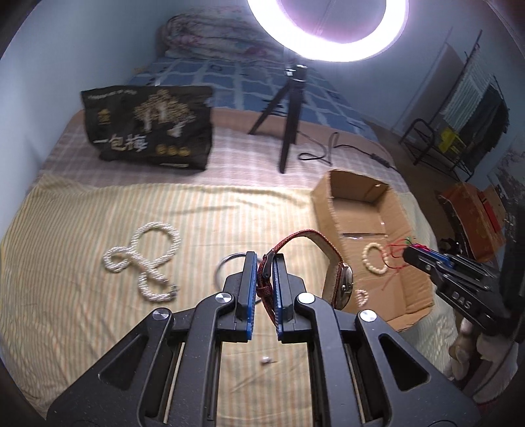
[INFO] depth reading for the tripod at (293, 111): 328 mm
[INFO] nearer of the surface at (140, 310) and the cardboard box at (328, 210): The surface at (140, 310)
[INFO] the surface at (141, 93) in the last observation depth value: 214 mm
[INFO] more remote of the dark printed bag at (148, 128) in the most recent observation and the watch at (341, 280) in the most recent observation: The dark printed bag
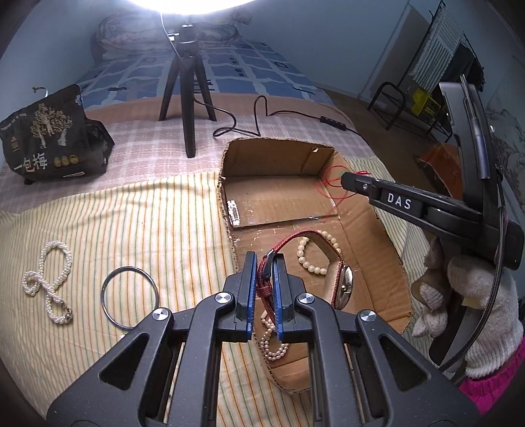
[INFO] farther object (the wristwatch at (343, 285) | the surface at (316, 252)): The surface at (316, 252)
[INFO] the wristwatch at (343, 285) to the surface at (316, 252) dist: 130 mm
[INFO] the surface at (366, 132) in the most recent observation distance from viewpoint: 1298 mm
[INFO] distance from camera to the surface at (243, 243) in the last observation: 224 mm
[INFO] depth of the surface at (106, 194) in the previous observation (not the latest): 246 mm
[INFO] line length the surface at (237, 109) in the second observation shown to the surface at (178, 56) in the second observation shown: 202 mm
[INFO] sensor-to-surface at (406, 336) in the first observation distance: 230 mm
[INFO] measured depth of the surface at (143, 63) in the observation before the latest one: 628 mm
